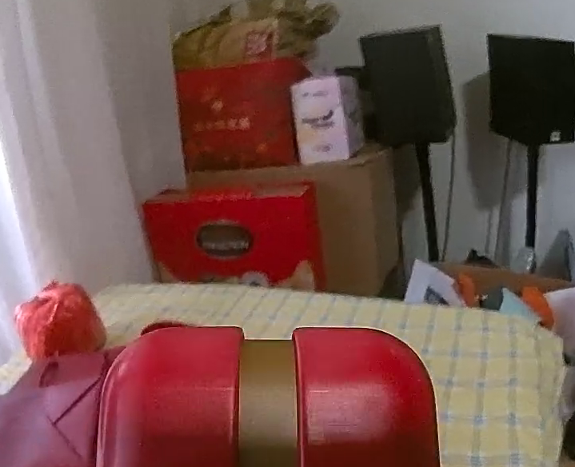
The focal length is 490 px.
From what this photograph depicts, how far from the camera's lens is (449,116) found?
0.931 m

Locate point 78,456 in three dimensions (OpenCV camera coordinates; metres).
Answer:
(-0.152, 0.156, 0.307)

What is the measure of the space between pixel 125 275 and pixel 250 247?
230 mm

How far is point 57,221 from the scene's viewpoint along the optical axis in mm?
690

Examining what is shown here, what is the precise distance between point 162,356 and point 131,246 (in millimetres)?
782

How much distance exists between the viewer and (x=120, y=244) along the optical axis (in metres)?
0.806

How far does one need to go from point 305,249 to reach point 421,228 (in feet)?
1.733

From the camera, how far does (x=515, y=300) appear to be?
0.788 metres

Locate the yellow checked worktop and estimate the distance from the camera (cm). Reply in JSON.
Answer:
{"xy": [441, 353], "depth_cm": 45.6}

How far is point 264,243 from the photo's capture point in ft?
2.913

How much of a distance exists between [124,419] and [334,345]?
0.038 metres

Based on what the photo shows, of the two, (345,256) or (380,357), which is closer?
(380,357)

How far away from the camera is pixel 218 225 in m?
0.903

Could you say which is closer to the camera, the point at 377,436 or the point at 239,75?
the point at 377,436

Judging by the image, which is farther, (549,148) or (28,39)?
(549,148)

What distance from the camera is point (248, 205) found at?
87.1 centimetres

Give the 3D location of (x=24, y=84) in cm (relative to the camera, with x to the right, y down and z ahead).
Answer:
(-38.2, -24.2, 64.2)

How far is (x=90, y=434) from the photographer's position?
1.045 ft
